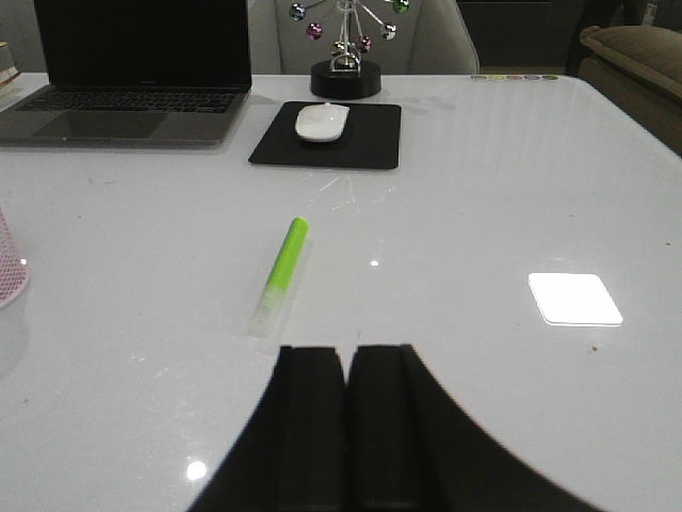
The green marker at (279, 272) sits 388 millimetres from the camera.
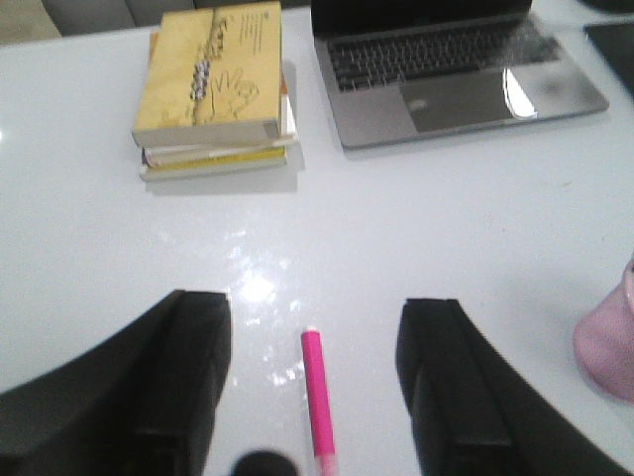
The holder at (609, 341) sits 354 millimetres from the camera.
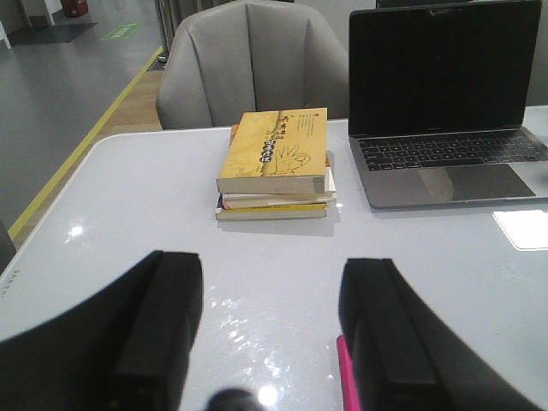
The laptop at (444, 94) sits 716 millimetres from the camera.
